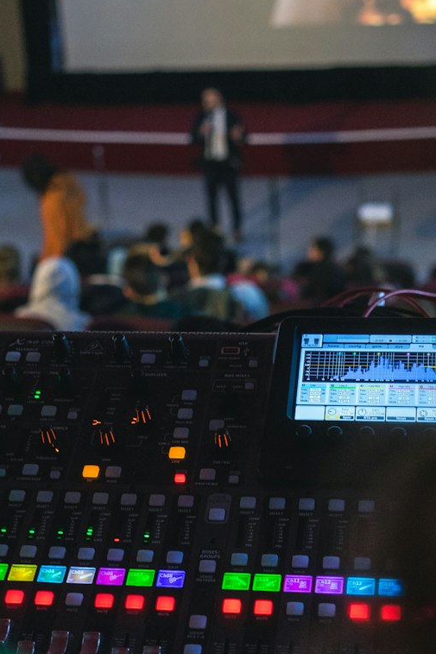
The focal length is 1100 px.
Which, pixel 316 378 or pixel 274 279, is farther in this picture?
pixel 274 279

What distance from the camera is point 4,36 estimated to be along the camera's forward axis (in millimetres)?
12625

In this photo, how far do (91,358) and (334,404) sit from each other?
301 mm

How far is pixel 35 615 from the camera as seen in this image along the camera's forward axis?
1.06 m

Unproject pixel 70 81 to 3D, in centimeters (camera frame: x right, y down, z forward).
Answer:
(-159, -265, 1202)

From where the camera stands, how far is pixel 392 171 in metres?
10.2

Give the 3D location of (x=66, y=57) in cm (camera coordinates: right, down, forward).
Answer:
(-167, -298, 1232)

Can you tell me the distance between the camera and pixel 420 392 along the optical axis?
1141 millimetres

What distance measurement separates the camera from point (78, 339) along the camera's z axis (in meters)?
1.30

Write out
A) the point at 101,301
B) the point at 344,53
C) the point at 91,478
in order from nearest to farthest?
the point at 91,478
the point at 101,301
the point at 344,53

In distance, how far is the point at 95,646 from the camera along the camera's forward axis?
3.36ft

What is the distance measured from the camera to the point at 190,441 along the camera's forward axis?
1.17 metres

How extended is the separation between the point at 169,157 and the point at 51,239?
3.55 metres

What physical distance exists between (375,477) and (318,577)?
0.12 m

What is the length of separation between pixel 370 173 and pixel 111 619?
9464 mm

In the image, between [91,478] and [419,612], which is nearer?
[419,612]

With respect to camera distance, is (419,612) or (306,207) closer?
(419,612)

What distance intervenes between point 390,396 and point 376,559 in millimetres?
194

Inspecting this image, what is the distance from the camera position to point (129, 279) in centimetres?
484

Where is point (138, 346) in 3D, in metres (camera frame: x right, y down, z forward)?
(-0.09, 0.02, 1.28)

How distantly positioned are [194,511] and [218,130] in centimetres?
778

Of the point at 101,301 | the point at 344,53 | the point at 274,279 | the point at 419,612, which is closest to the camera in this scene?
the point at 419,612

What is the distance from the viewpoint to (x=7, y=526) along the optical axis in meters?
1.13
